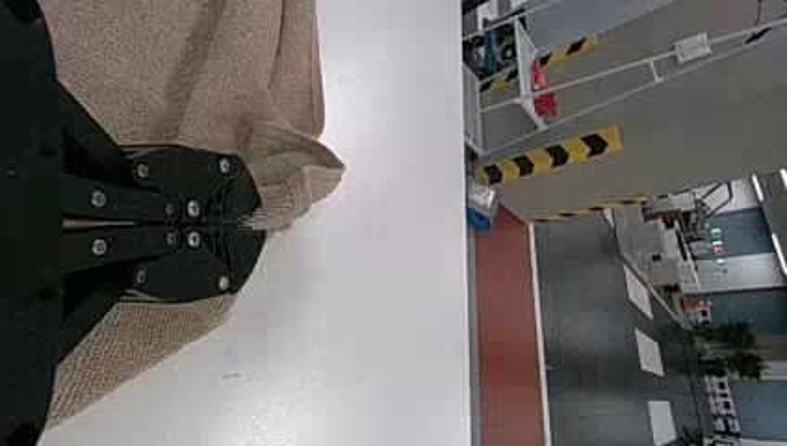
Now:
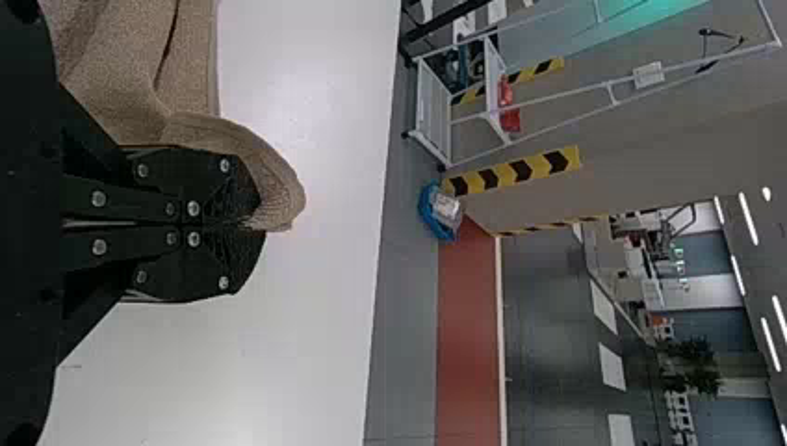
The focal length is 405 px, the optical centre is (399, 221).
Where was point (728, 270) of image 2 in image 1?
[769, 248]
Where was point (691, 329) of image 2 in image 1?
[729, 312]
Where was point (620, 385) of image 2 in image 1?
[658, 370]
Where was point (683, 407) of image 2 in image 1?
[724, 392]
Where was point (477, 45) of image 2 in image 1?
[506, 29]
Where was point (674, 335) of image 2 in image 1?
[712, 318]
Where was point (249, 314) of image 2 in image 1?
[366, 315]
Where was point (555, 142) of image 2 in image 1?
[592, 124]
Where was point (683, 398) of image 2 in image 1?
[724, 383]
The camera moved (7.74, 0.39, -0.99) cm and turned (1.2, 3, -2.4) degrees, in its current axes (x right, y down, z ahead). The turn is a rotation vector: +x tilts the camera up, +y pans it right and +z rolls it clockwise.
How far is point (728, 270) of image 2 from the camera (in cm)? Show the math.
Match in image 1: (769, 248)
Lens distortion: small
Corrected for the turn = (769, 248) rotated by (-1.2, -3, 2.4) degrees = (731, 270)
Parallax in x = 731 - 728 = 3 px, too small to triangulate
Estimated depth ~ 1167.0 cm
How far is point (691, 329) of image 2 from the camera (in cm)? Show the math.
Match in image 1: (729, 312)
Lens distortion: small
Corrected for the turn = (729, 312) rotated by (-1.2, -3, 2.4) degrees = (693, 330)
Parallax in x = 693 - 691 = 2 px, too small to triangulate
Estimated depth ~ 1193.8 cm
